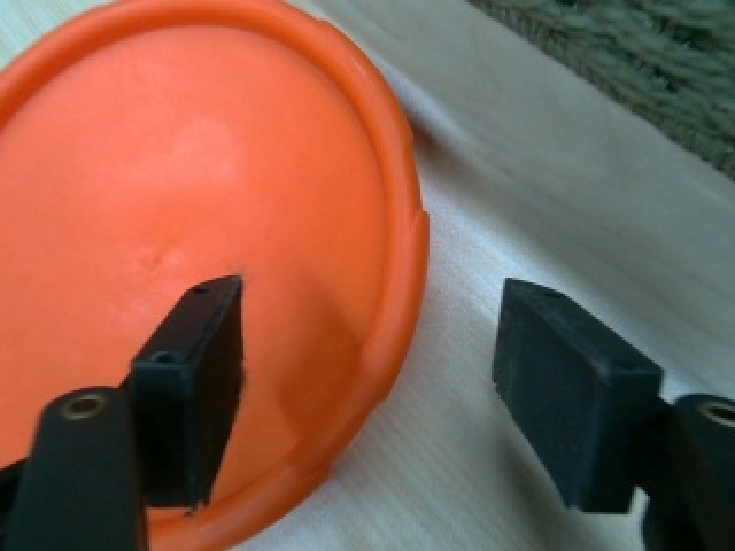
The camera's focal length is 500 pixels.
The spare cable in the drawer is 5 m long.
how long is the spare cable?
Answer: The spare cable is 5 m long.
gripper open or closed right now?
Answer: The gripper is open.
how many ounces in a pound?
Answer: There are 16 ounces in a pound.
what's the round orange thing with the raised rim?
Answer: an orange plastic lid or plate
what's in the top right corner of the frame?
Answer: green, coarse woven or knitted material
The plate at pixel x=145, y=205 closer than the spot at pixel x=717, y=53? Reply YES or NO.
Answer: NO.
